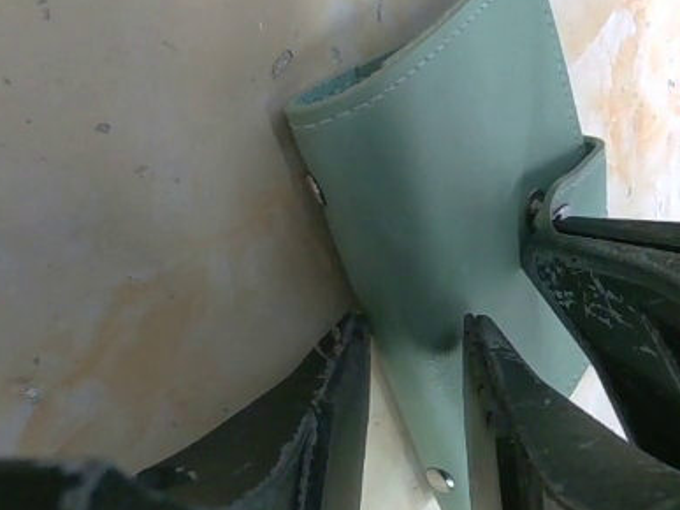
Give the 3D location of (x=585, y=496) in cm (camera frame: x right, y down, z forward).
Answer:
(2.1, 2.1, 6.4)

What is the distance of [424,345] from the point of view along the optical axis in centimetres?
15.0

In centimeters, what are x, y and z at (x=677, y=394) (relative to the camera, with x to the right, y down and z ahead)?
(6.3, 2.6, 13.6)

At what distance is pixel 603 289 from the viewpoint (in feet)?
0.47

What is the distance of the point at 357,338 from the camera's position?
133 mm

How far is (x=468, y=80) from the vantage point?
0.14 m

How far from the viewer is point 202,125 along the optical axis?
0.408ft

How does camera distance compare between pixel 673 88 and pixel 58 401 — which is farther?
pixel 673 88

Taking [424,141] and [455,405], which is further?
[455,405]

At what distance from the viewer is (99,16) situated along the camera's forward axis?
0.362 ft

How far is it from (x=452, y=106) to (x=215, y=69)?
43mm

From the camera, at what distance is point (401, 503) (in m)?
0.17

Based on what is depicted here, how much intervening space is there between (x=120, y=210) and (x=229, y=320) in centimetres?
2.8

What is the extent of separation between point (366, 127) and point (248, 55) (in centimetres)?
2.3

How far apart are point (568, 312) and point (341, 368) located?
66mm

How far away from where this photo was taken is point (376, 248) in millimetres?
138

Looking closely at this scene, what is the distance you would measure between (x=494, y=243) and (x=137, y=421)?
0.251ft

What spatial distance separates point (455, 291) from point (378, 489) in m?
0.05

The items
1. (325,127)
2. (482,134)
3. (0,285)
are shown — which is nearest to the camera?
(0,285)

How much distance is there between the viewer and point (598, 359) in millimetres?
155

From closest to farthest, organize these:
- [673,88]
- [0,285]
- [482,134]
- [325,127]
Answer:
[0,285] < [325,127] < [482,134] < [673,88]

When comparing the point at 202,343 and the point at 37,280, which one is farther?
the point at 202,343

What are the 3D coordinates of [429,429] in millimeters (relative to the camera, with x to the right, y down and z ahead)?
(20, 38, 163)
